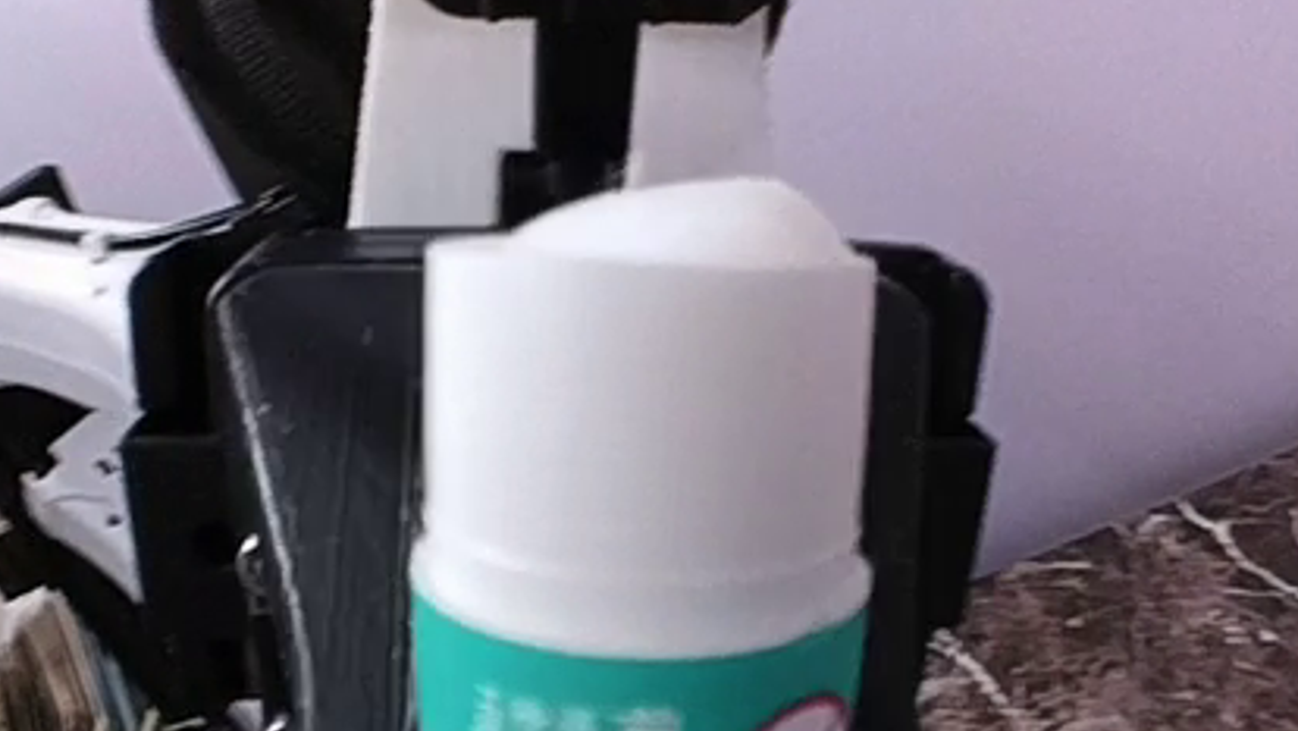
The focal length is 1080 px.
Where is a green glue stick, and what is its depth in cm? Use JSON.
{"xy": [641, 572], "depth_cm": 4.6}
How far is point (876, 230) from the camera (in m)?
0.532
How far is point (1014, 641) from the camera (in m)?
0.536
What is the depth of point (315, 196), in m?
0.167
